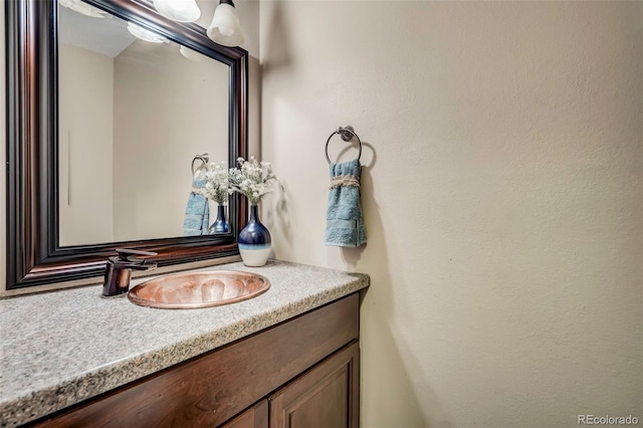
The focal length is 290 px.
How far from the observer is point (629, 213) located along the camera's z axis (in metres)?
0.70

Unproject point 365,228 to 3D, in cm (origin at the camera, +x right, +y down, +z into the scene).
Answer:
(17, 6, 110)

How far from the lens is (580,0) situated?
744mm

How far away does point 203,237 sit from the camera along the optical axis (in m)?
1.25

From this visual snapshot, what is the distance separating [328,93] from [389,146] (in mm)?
363

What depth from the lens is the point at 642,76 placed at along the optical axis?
0.69 metres

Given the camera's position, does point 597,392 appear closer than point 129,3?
Yes

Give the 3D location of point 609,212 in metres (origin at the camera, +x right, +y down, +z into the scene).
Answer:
(0.72, 0.00, 0.72)

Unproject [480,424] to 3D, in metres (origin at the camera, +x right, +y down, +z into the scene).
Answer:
(0.49, 0.65, 0.89)

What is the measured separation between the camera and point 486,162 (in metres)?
0.87

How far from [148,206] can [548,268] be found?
1.32m

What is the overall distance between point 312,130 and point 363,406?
3.70 feet

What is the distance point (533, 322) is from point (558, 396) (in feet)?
0.65

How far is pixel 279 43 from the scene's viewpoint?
4.50 feet

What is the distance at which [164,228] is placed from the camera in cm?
113

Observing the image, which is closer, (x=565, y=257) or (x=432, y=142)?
(x=565, y=257)

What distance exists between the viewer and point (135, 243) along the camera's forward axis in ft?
3.40

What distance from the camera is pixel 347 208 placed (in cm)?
105

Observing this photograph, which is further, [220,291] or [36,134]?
[220,291]

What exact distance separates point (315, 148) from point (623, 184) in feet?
3.10

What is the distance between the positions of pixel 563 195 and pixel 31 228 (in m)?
1.45
